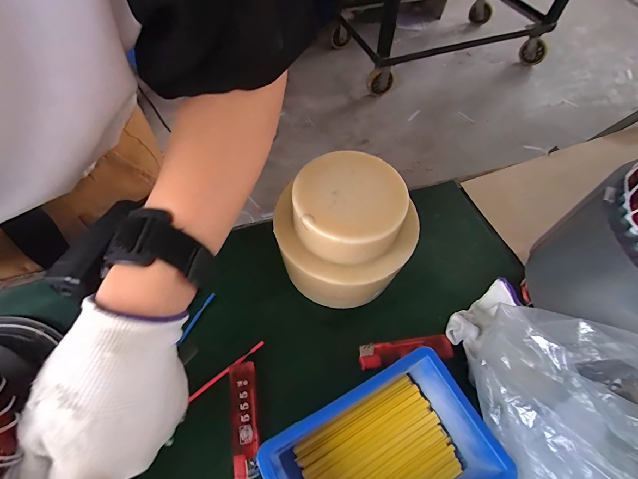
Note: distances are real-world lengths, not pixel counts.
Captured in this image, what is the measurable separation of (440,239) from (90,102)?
1.123 ft

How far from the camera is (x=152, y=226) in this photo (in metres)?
0.187

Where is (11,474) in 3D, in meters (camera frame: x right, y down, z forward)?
(-0.205, 0.157, 0.222)

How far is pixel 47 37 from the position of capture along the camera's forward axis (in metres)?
0.149

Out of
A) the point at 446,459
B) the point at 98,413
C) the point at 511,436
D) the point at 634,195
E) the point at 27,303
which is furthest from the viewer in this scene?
the point at 27,303

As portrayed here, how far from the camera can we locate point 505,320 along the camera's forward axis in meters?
0.234

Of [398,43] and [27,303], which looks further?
[398,43]

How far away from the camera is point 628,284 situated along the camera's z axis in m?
0.228

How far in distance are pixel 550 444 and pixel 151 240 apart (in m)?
0.247

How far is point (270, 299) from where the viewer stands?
344mm

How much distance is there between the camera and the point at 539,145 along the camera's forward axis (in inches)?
65.43

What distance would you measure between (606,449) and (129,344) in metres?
0.258

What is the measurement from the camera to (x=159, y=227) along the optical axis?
7.38 inches

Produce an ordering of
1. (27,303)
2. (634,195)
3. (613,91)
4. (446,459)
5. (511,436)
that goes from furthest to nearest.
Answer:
(613,91), (27,303), (446,459), (634,195), (511,436)

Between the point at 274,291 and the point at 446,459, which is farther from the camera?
the point at 274,291

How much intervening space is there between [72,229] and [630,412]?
44.4 centimetres

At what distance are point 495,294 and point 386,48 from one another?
1.533m

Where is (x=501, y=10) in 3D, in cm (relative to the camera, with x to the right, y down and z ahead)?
(110.9, -139.3, 202.4)

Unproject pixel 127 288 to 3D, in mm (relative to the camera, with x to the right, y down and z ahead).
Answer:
(-100, 26, 173)

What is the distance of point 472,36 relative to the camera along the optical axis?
2308mm

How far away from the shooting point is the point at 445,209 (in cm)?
41.1

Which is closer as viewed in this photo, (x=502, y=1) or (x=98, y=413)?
(x=98, y=413)

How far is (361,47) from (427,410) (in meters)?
1.903
